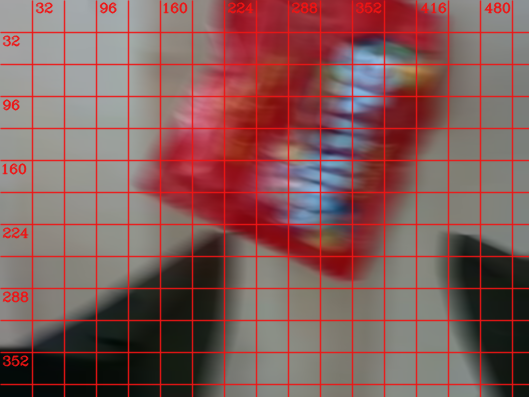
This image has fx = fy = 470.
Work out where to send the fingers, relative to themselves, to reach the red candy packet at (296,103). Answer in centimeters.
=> Left by 1.1cm, up by 3.0cm, forward by 2.9cm
